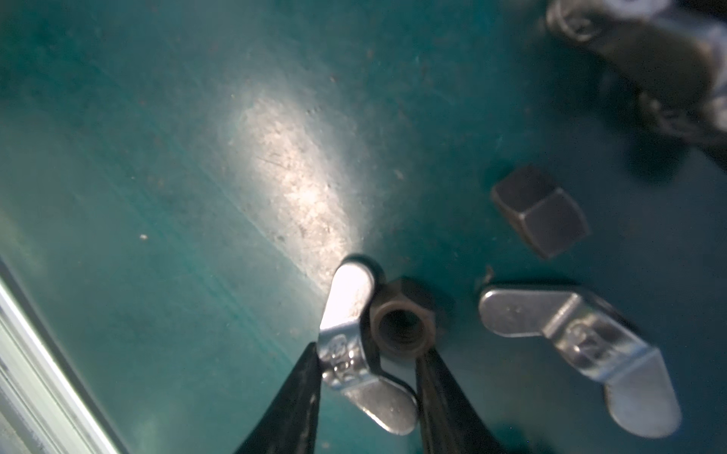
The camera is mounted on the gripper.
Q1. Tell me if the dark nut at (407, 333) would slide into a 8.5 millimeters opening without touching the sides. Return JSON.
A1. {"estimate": false}

